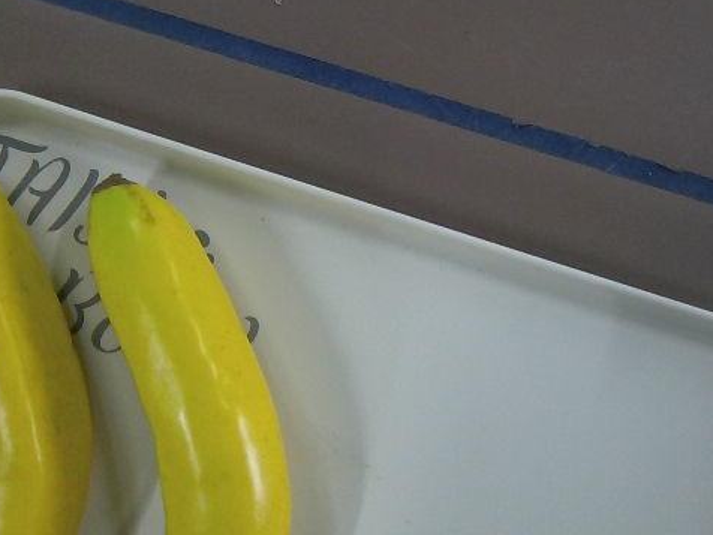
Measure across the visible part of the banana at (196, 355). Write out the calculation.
Physical span ≈ 3.9 cm
Opposite edges: (132, 373), (246, 342)
Apparent span = sqrt((246 - 132)^2 + (373 - 342)^2) = 118 px
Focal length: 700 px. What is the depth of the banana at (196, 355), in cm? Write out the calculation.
Distance = focal length * physical span / apparent span = 700 * 3.9 / 118 = 23.1 cm
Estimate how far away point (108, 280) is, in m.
0.243
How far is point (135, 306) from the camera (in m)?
0.240
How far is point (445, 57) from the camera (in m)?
0.287
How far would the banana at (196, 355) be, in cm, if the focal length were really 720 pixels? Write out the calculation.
Distance = focal length * physical span / apparent span = 720 * 3.9 / 118 = 23.8 cm
